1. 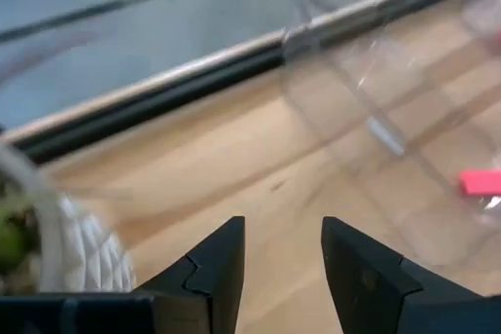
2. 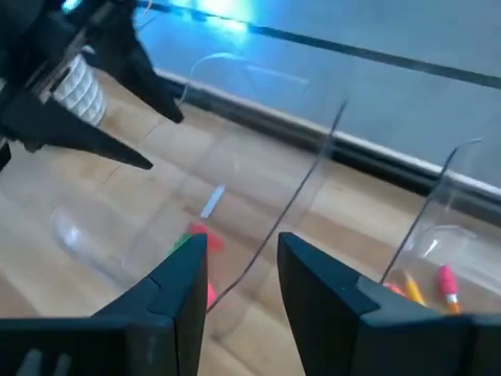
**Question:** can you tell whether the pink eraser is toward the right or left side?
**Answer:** Right

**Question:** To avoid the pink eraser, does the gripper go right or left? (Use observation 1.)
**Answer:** Left

